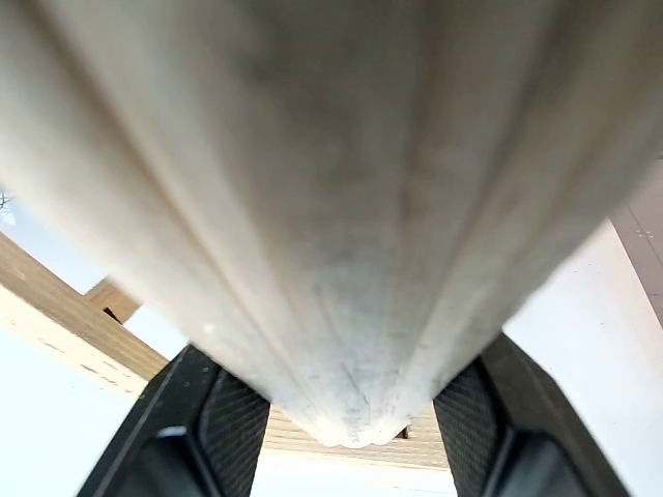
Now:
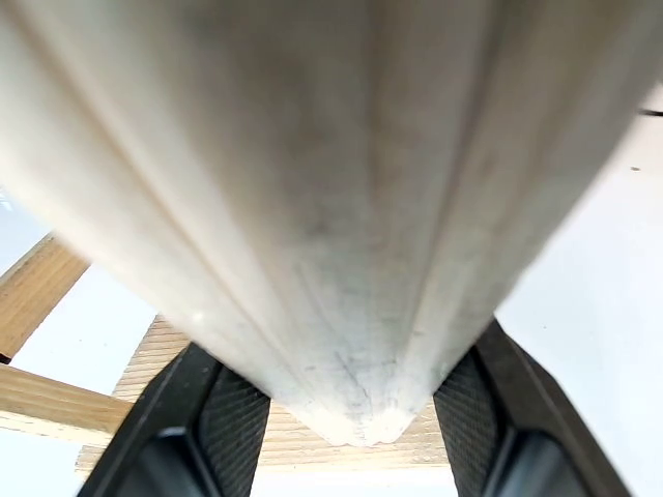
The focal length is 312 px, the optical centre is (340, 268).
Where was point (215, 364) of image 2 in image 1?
on the gripper
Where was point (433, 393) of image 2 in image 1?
on the gripper
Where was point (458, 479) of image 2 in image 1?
on the gripper
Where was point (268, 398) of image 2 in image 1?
on the gripper
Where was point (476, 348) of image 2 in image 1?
on the gripper
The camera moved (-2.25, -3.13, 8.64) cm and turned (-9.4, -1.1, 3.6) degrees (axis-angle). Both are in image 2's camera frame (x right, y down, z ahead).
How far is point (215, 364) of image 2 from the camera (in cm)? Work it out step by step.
Same point in image 1: it moves with the camera, so can't triangulate
Estimated depth ≈ 6.1 cm
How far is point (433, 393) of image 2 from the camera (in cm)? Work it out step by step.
Same point in image 1: it moves with the camera, so can't triangulate
Estimated depth ≈ 7.9 cm
